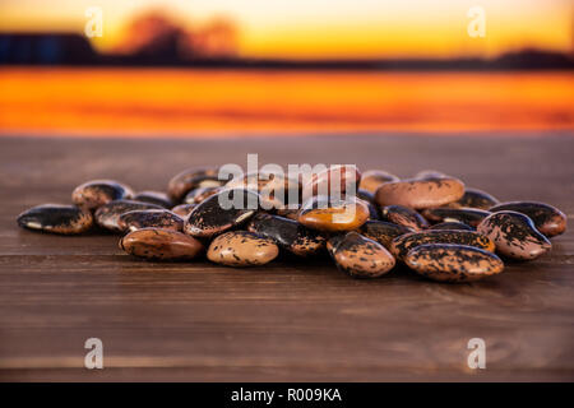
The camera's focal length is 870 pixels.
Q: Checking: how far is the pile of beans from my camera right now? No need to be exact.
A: 0.20 metres
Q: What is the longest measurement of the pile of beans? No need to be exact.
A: 0.13 metres
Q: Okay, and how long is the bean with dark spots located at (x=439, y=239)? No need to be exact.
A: 0.02 metres
